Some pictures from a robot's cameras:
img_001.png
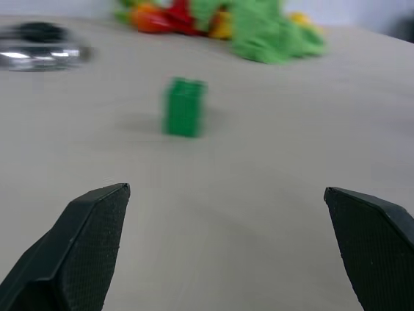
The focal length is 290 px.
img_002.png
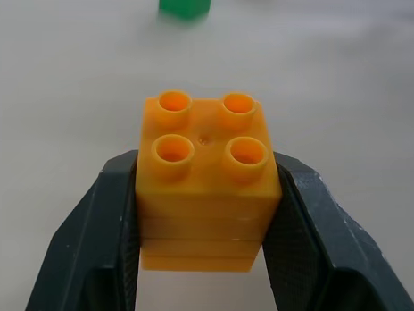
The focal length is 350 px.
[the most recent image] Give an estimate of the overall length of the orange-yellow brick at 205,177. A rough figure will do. Around 46 mm long.
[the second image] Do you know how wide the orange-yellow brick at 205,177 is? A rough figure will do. Maybe 31 mm.
